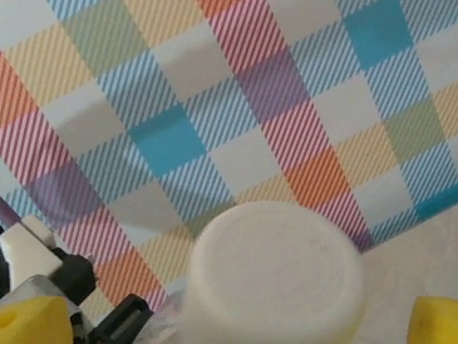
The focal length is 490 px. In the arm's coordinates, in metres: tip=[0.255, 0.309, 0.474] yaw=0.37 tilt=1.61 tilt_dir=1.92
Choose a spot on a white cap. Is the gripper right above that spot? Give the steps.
White cap: pixel (272, 295)
Spot straight below the gripper: (240, 323)
Offset right in the picture ≈ 0.010 m
Offset up in the picture ≈ -0.007 m (as if seen from straight overhead; perspective puts the point's pixel above the landing spot)
Picture right, in the arm's axes = (cos(yaw), sin(yaw)) = (cos(0.37), sin(0.37)) = (0.932, 0.362)
Picture up, in the arm's axes = (-sin(yaw), cos(yaw)) = (-0.362, 0.932)
Move = offset right * picture right + offset up * picture up = 0.010 * (0.932, 0.362) + (-0.007) * (-0.362, 0.932) = (0.012, -0.003) m
Target = tip + move = (0.255, 0.309) + (0.012, -0.003) = (0.267, 0.306) m
Length of the move = sqrt(0.012^2 + (-0.003)^2) = 0.012 m
Lined up (within 0.02 m)? 0.012 < 0.02, so yes
